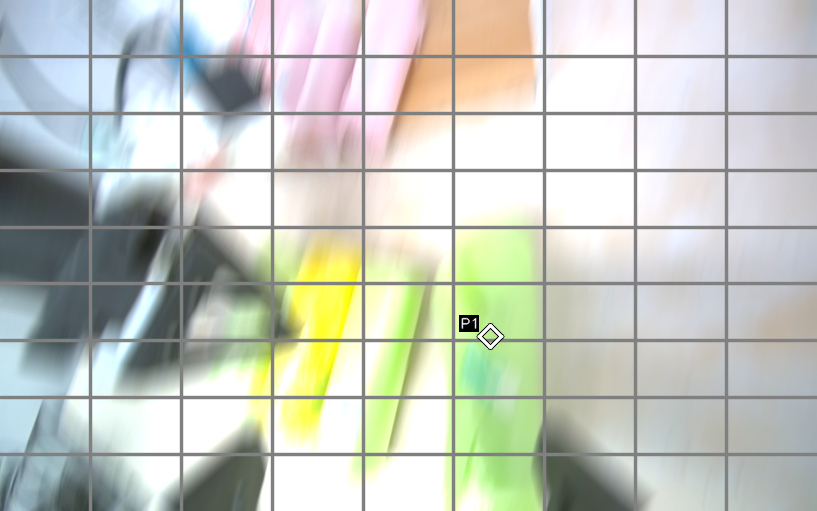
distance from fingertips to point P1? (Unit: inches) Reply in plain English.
The gap is 2.7 inches.

